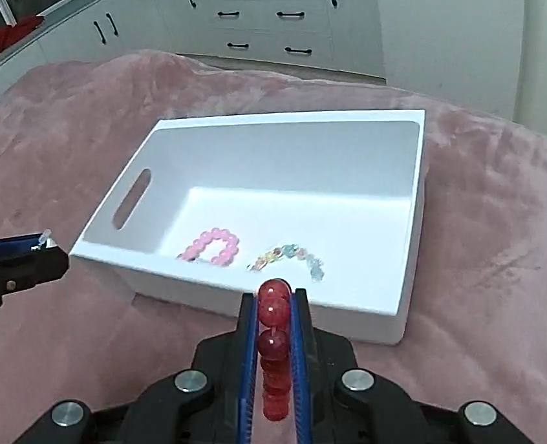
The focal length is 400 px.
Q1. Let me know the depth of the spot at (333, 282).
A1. ~13.8in

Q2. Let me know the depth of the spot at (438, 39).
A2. ~33.6in

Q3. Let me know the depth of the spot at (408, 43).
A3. ~36.2in

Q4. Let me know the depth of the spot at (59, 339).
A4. ~15.1in

